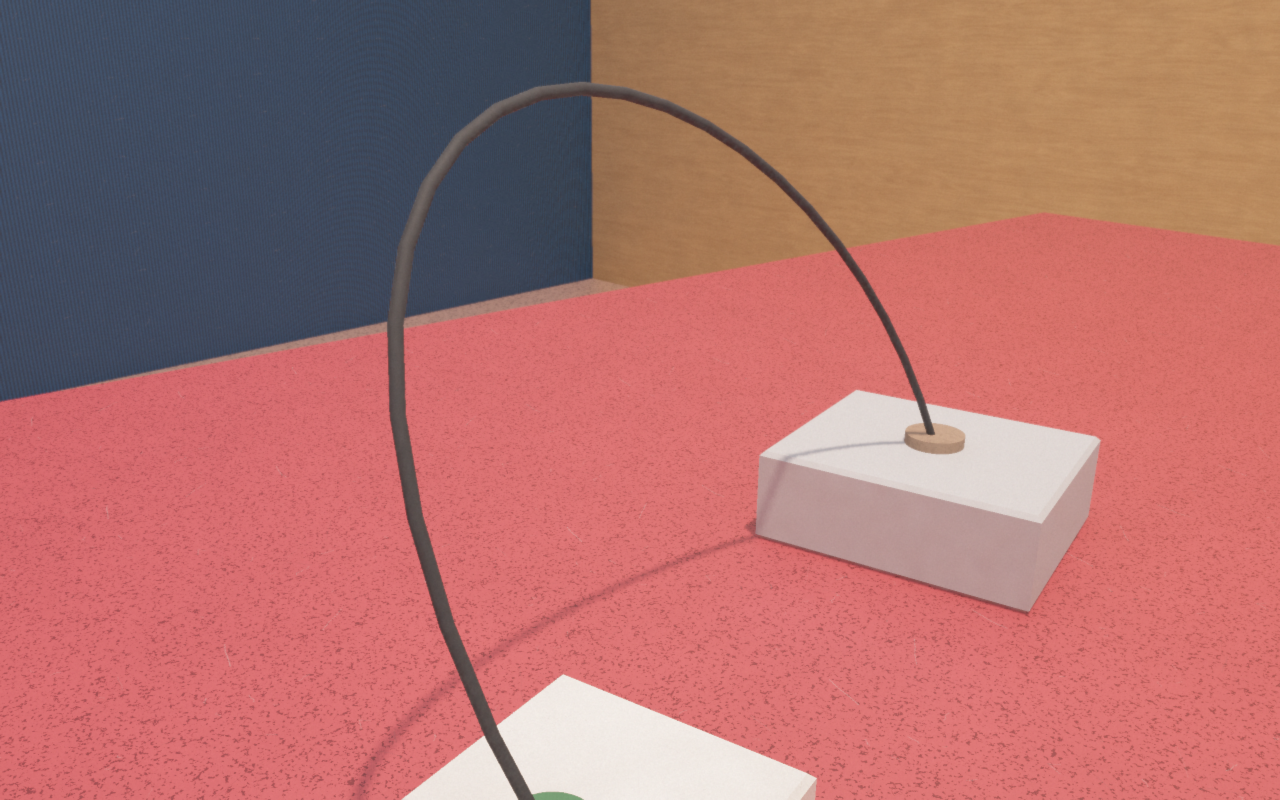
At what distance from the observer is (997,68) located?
9.298 feet

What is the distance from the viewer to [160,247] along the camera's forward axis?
291.7 cm

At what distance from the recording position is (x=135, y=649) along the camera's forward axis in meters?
0.38

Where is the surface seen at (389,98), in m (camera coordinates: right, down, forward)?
(-0.781, -0.940, 3.315)

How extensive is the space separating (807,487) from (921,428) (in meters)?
0.06

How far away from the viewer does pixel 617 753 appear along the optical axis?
0.29 meters

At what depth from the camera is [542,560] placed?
45.0 cm

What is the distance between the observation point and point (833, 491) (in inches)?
17.46

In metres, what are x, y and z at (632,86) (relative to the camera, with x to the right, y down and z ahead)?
(-0.027, -1.109, 3.761)

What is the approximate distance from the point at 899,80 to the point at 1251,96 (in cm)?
92.0

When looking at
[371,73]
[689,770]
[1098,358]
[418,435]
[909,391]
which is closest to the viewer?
[689,770]

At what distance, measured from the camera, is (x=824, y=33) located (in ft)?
10.41

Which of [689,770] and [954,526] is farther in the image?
[954,526]

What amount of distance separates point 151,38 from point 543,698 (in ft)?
9.66

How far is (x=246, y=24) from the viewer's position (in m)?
2.94

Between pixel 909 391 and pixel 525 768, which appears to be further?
pixel 909 391

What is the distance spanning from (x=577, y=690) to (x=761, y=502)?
0.556 ft

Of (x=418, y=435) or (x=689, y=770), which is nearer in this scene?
(x=689, y=770)

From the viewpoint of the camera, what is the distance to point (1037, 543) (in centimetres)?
40.0

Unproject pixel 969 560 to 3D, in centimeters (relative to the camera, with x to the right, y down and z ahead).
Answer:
(12.9, 6.3, 41.8)

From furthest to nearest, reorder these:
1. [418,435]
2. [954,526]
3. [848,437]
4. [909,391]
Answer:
[909,391] > [418,435] > [848,437] > [954,526]

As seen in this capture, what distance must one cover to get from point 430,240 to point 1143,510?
10.636ft
